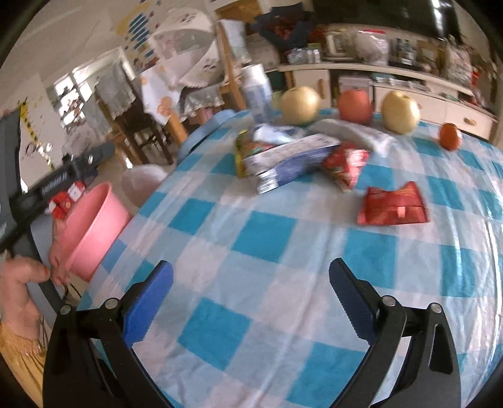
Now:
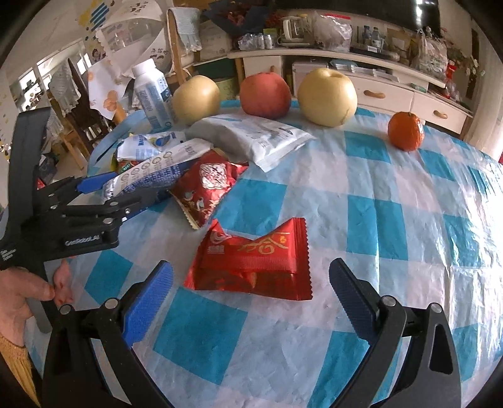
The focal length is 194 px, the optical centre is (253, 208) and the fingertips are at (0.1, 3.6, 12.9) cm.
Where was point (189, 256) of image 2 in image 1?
[352, 205]
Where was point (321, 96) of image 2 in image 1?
[398, 111]
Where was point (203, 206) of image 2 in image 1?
[350, 176]
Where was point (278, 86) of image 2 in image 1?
[367, 101]
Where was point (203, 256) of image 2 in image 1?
[368, 202]
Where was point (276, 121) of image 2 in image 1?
[369, 127]
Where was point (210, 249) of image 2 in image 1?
[374, 196]
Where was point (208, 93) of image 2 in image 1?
[315, 100]
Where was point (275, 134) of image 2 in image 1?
[375, 136]
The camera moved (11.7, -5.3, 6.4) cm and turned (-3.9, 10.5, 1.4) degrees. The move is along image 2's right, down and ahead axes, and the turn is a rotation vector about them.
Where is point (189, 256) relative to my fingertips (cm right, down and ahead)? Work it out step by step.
Match in image 1: (352, 205)
Lens distortion: too large to triangulate
Estimated depth ≈ 14.3 cm
Right of the camera ≈ -5.0 cm
Down from the camera ≈ 3.8 cm
Offset = (right, down, depth) - fingertips = (-5.0, 3.8, 14.3) - (0.1, 3.6, 12.9) = (-5.1, 0.2, 1.4) cm
Between the fingers? no
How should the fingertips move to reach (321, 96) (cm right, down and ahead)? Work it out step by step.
Match in image 1: (398, 111)
Lens distortion: too large to triangulate
Estimated depth ≈ 19.2 cm
Right of the camera ≈ 8.1 cm
Down from the camera ≈ -13.2 cm
Offset = (right, down, depth) - fingertips = (8.1, -13.2, 19.2) - (0.1, 3.6, 12.9) = (8.0, -16.8, 6.3) cm
Between the fingers? no
